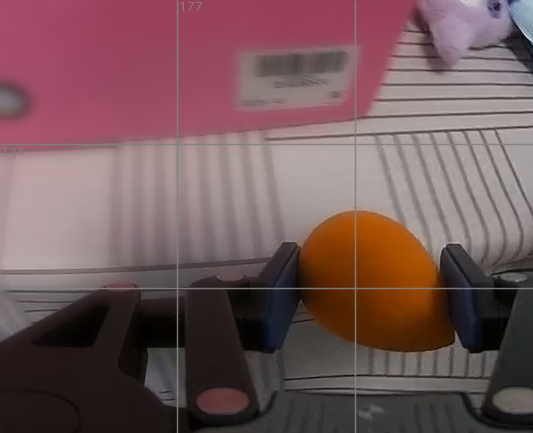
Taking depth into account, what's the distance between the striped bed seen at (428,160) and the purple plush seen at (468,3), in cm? Approx. 9.9cm.
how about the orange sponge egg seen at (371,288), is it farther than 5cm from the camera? Yes.
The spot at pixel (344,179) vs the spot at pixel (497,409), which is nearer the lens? The spot at pixel (497,409).
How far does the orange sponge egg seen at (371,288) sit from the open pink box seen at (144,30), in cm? Approx. 11.8cm.
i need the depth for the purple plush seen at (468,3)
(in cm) Approx. 25.1cm.
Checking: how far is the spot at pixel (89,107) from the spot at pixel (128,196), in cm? Approx. 4.2cm.
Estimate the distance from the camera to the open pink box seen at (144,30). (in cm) Approx. 16.9cm.
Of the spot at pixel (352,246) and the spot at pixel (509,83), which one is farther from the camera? The spot at pixel (509,83).
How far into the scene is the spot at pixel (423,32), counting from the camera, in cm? Approx. 28.1cm.
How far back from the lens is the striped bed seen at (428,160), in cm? Approx. 24.1cm.
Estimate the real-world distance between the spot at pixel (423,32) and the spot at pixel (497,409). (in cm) Approx. 27.0cm.
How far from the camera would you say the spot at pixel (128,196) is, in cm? Approx. 22.0cm.
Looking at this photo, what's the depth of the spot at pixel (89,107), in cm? Approx. 20.3cm.
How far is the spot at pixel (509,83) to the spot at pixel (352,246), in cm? Approx. 20.5cm.
